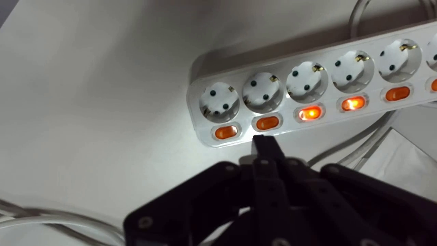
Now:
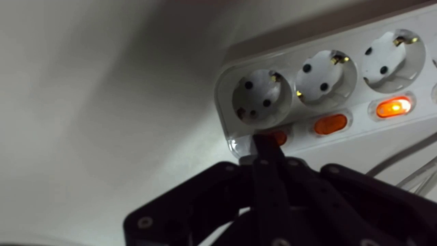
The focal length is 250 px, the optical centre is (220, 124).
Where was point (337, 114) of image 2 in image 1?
[271, 116]
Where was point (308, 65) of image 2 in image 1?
[255, 81]
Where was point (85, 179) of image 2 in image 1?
[92, 157]
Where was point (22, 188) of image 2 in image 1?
[45, 162]
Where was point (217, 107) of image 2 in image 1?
[189, 108]
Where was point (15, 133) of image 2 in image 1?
[43, 120]
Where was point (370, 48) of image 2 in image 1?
[296, 72]
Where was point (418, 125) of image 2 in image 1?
[342, 127]
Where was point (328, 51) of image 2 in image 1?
[266, 72]
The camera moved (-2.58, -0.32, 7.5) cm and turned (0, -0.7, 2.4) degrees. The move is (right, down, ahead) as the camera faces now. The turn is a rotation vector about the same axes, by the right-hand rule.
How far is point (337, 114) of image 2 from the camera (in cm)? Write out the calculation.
Same point in image 1: (271, 116)
Lens distortion: small
Without the rotation = (271, 116) rotated by (0, 0.7, -2.4) degrees = (274, 114)
Shift in x = 274 − 337 = -63 px
Pixels from centre = 274 − 220 = 54 px
Depth = (focal length × move right − pixels from centre × move ahead) ÷ shift = (250 × (-2.58) − 54 × 7.5) ÷ (-63) = (-645 − 405) ÷ (-63) = -1050 ÷ (-63) = 16.7 cm
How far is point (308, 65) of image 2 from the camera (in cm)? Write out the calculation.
Same point in image 1: (255, 81)
Lens distortion: small
Without the rotation = (255, 81) rotated by (0, 0.7, -2.4) degrees = (256, 79)
Shift in x = 256 − 308 = -52 px
Pixels from centre = 256 − 220 = 36 px
Depth = (focal length × move right − pixels from centre × move ahead) ÷ shift = (250 × (-2.58) − 36 × 7.5) ÷ (-52) = (-645 − 270) ÷ (-52) = -915 ÷ (-52) = 17.6 cm
